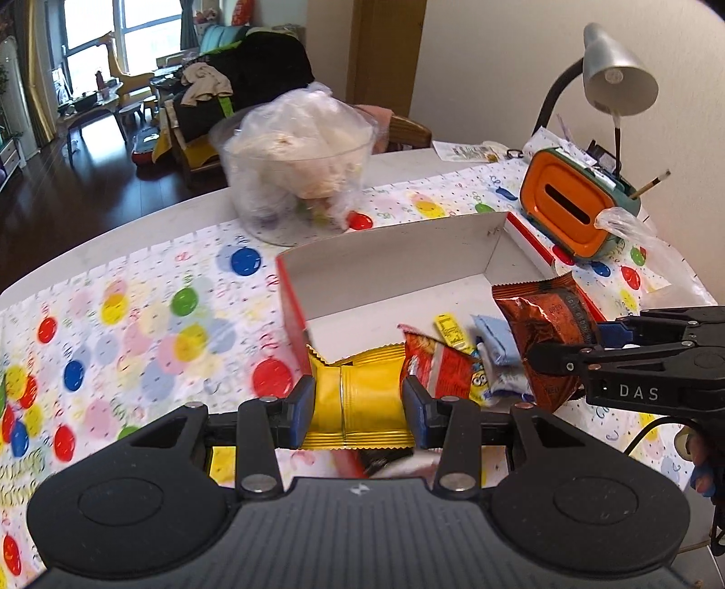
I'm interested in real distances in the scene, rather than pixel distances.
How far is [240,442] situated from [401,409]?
7.5 cm

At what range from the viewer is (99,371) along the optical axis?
0.308 meters

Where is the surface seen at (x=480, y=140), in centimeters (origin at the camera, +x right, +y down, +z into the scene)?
(38.2, -50.7, 93.3)

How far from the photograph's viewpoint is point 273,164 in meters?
0.345

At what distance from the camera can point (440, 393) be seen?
11.39 inches

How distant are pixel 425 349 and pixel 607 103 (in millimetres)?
529

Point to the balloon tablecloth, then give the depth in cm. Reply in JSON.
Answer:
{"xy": [136, 317], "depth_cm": 36.2}

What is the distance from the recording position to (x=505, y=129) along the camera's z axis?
0.840 meters

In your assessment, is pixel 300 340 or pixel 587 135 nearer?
pixel 300 340

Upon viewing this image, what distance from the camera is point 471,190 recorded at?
60.0cm

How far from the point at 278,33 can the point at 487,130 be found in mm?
1405

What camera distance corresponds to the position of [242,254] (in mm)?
442

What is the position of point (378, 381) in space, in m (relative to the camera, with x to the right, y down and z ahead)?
(0.008, 0.033, 0.140)

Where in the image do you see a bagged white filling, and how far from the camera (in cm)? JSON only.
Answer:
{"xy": [299, 163], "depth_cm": 34.5}

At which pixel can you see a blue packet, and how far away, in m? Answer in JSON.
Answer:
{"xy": [494, 340], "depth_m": 0.328}

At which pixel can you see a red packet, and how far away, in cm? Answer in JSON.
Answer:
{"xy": [442, 367], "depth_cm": 30.0}

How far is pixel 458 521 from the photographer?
0.048m

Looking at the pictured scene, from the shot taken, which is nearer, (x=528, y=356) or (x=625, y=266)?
(x=528, y=356)

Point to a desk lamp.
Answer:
(616,77)

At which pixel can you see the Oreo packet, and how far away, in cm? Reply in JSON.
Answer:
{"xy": [544, 335], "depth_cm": 19.2}

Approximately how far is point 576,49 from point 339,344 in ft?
2.888

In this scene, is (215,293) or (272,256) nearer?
(215,293)

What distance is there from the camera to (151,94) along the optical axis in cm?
285.8
